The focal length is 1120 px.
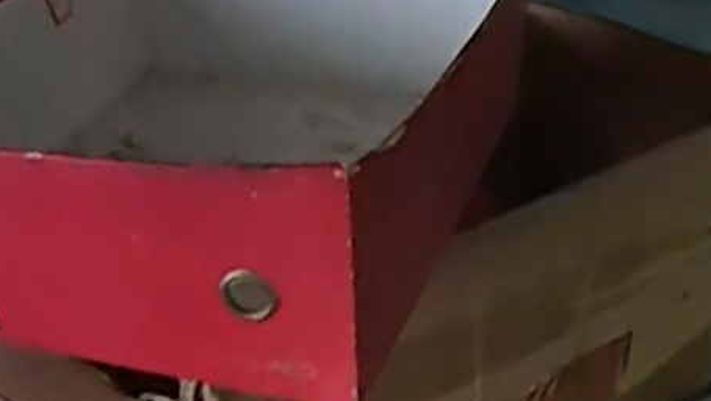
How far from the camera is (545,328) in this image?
2.191 ft

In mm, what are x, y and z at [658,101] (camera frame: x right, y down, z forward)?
(212, -69, 818)

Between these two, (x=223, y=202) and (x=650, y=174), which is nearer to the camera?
(x=223, y=202)

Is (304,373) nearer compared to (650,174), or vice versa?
(304,373)

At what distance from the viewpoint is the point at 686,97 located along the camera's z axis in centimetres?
82.2

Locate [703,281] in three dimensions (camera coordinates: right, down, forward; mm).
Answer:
(233, 55, 775)

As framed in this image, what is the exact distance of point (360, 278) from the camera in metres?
0.434

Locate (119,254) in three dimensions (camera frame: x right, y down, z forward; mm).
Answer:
(-96, 22, 448)

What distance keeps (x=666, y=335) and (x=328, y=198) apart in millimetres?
449

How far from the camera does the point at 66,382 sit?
0.549 metres

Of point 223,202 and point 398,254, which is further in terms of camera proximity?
point 398,254

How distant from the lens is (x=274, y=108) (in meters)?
0.738

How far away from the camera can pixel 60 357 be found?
1.759 feet

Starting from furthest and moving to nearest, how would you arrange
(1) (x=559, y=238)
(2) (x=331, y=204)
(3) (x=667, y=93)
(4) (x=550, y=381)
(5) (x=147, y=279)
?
(3) (x=667, y=93)
(4) (x=550, y=381)
(1) (x=559, y=238)
(5) (x=147, y=279)
(2) (x=331, y=204)

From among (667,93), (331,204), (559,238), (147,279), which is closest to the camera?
(331,204)

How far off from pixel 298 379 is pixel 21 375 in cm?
16.7

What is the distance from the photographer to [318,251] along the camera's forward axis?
1.373 ft

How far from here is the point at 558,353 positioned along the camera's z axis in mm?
695

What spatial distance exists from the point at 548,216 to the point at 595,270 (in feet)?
0.218

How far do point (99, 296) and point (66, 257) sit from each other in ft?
0.086

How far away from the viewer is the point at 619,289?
27.90 inches

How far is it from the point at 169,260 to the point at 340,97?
0.295 meters

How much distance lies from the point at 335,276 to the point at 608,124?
1.444 feet
